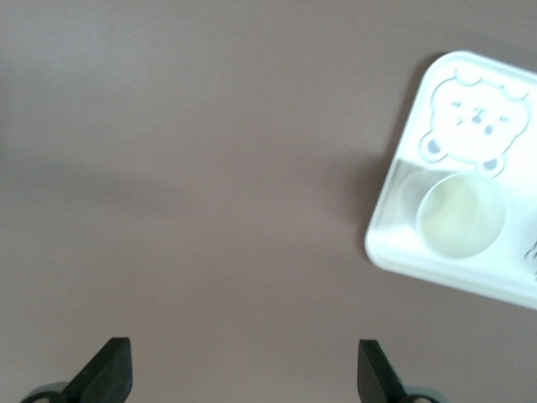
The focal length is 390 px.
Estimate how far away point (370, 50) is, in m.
0.361
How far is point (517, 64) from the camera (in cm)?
36.6
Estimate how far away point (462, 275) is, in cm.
41.2
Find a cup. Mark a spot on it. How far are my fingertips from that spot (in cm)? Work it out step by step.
Where the fingertips would meet: pixel (244, 360), depth ≈ 16.4 cm
Cup: pixel (456, 210), depth ≈ 39.5 cm
Forward = object depth − fingertip depth = 39.5 − 16.4 = 23.1 cm
Right of the fingertips ≈ 20.4 cm
Down from the fingertips ≈ -6.6 cm
Total distance = √(forward² + right² + down²) = √(23.1² + 20.4² + (-6.6)²) = 31.5 cm
